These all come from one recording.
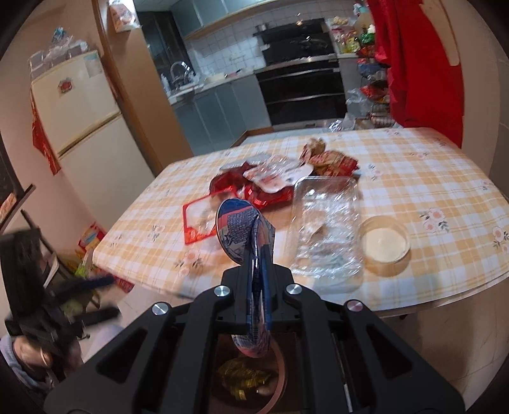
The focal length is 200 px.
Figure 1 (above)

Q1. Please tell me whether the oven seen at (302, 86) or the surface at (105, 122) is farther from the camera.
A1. the oven seen at (302, 86)

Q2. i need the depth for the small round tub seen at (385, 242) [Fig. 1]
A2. 25.3 cm

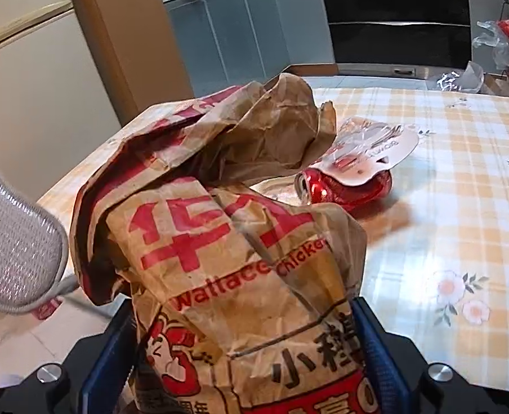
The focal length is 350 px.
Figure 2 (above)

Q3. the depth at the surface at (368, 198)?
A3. 34.7 cm

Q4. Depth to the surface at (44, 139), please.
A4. 94.5 cm

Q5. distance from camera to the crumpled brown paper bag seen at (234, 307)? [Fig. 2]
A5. 8.1 cm

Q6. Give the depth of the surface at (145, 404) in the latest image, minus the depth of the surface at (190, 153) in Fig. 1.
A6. -126.4 cm

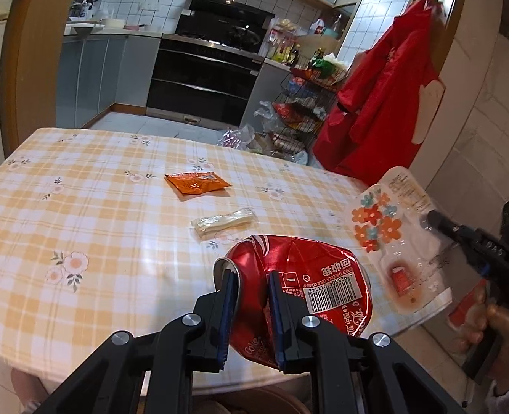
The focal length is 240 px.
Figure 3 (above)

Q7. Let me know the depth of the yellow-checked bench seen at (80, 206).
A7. 31.4 cm

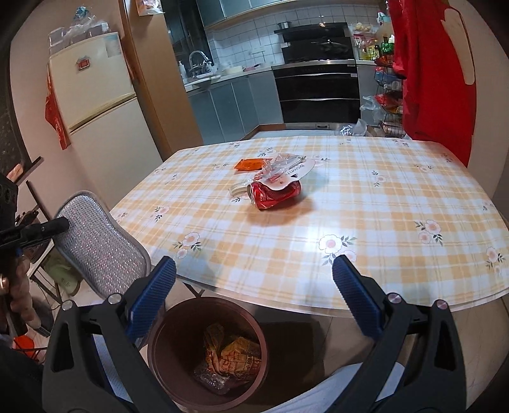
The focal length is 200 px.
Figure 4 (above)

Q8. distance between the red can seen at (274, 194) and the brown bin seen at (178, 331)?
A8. 39.2 cm

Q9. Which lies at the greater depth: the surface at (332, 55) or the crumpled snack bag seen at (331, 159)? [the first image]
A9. the surface at (332, 55)

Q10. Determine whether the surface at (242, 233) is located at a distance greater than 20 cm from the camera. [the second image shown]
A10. no

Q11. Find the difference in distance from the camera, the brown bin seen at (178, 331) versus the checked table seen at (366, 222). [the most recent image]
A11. 6.6 cm

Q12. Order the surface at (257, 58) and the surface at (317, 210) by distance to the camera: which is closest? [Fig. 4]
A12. the surface at (317, 210)

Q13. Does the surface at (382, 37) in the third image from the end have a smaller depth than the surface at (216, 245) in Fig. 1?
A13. no

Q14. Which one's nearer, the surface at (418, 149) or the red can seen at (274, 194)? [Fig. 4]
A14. the red can seen at (274, 194)

